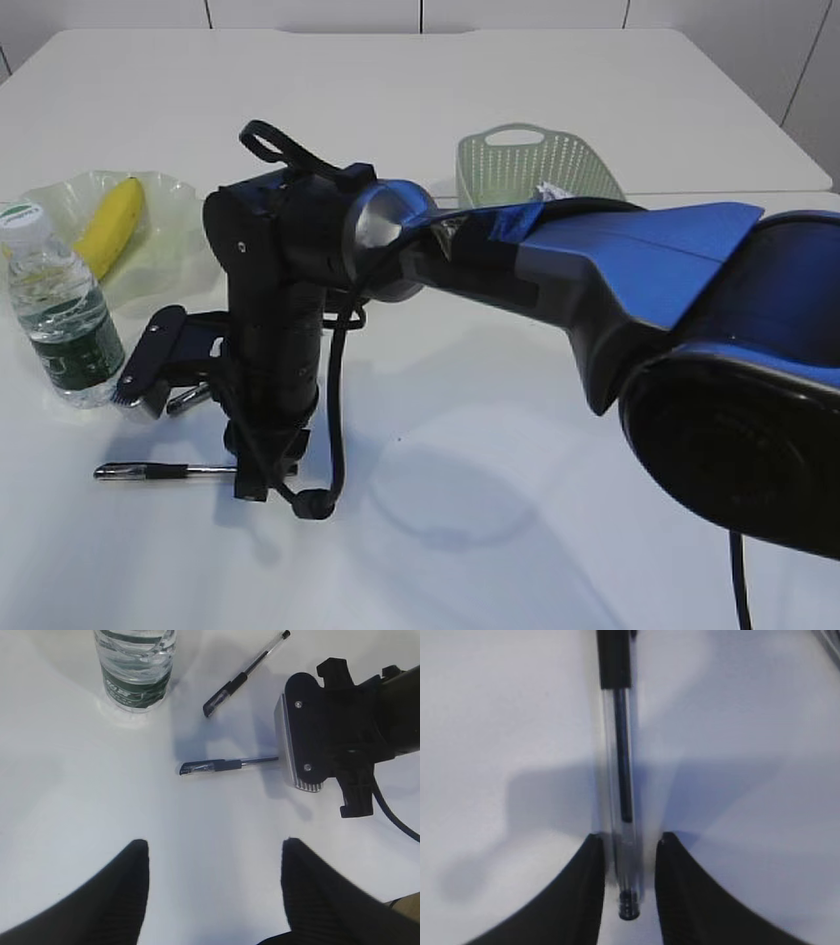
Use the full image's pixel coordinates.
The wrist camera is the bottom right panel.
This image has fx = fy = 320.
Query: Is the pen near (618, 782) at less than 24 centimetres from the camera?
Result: yep
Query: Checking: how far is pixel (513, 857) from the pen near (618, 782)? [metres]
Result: 0.050 metres
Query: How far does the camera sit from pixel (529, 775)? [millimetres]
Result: Somewhere near 117 millimetres.
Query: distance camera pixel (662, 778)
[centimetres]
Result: It's about 11.5 centimetres away.
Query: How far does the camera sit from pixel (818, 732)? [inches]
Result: Looks like 4.4 inches.
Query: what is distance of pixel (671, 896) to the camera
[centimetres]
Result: Roughly 8.9 centimetres from the viewpoint.
